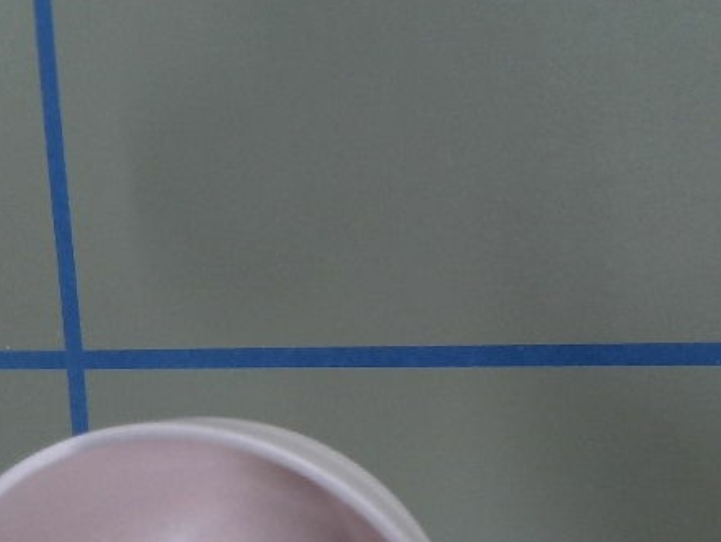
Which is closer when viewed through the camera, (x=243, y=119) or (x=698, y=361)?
(x=698, y=361)

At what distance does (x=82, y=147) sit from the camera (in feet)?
1.286

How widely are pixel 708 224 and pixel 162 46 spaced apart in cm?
26.8

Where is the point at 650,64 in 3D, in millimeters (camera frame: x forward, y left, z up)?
(317, -123, 88)

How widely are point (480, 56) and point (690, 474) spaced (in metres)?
0.206

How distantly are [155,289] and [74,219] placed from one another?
0.057 meters

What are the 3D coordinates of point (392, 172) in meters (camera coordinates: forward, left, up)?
(0.349, -0.015, 0.045)

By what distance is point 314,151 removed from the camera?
0.359m

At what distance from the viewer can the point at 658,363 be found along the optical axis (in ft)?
1.050

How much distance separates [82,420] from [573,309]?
25.7cm

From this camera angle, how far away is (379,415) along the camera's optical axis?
355mm

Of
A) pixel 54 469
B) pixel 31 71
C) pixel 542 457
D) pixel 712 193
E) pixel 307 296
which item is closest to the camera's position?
pixel 54 469

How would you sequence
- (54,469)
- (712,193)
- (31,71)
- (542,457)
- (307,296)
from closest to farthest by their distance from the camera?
1. (54,469)
2. (712,193)
3. (542,457)
4. (307,296)
5. (31,71)

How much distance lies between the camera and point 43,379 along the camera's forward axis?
15.92 inches

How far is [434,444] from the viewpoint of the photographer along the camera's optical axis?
34.9 cm

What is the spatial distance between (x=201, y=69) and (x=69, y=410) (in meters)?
0.188

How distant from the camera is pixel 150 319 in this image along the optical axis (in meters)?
0.386

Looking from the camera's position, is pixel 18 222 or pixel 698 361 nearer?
pixel 698 361

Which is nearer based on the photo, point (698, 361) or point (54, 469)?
point (54, 469)

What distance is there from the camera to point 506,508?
13.41 inches

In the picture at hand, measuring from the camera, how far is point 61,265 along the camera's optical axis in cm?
39.8

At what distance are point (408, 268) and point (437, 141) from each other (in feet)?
0.195

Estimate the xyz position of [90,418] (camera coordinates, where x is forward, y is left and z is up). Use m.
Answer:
(0.398, 0.140, -0.077)
